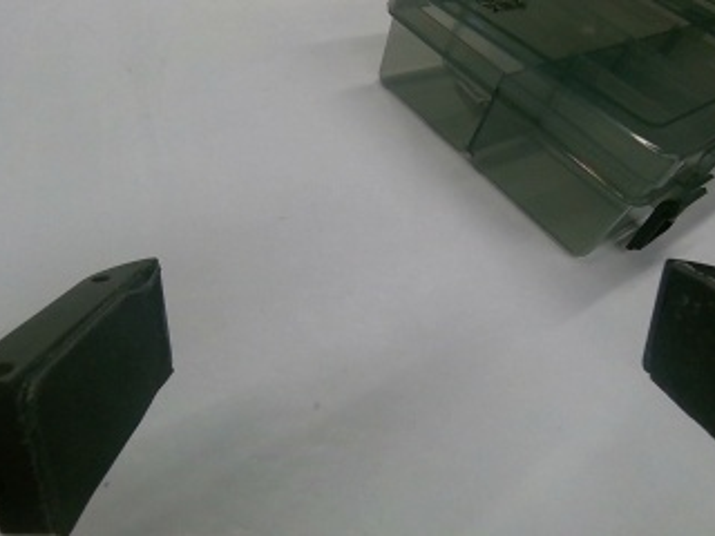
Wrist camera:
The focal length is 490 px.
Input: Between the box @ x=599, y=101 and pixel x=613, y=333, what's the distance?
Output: About 3.2 inches.
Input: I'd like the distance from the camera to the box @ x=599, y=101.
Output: About 6.5 inches.
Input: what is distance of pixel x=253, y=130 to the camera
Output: About 7.8 inches.
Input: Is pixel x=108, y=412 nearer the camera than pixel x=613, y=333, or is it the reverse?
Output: Pixel x=108, y=412.
